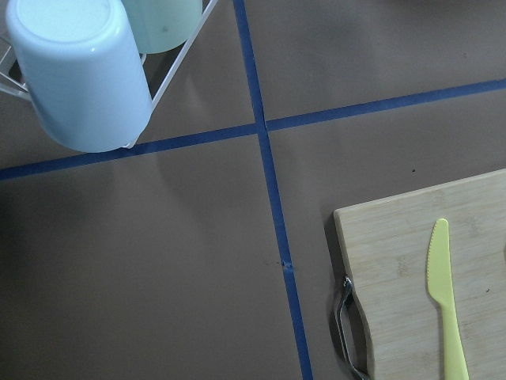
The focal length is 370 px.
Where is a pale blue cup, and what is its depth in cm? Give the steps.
Pixel: (74, 47)
Edges: (28, 84), (138, 52)
Apparent span = √((138 − 28)² + (84 − 52)²) = 115 px
Physical span ≈ 6.2 cm
Distance = focal length × physical span / apparent span = 370 × 6.2 / 115 = 19.9 cm
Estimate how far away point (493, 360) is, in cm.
34.9
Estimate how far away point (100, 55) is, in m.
0.189
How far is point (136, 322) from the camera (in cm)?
34.4
